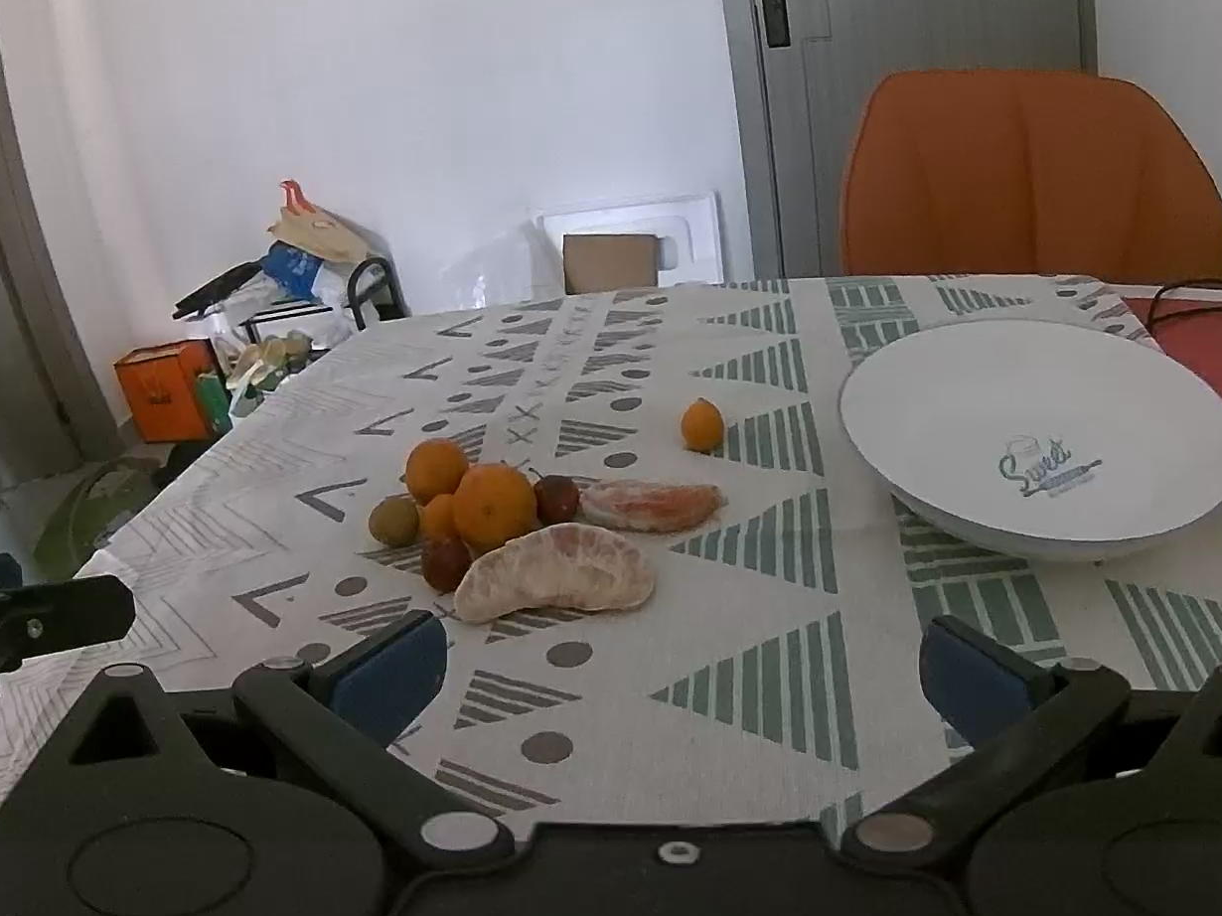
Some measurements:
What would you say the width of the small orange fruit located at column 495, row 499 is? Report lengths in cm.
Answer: 4.1cm
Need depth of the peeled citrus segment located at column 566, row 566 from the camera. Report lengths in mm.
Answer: 318mm
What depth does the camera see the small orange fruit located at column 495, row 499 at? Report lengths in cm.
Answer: 34.0cm
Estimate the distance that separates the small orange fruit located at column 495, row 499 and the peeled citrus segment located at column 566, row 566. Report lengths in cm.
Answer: 5.1cm
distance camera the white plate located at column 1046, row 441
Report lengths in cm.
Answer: 36.1cm
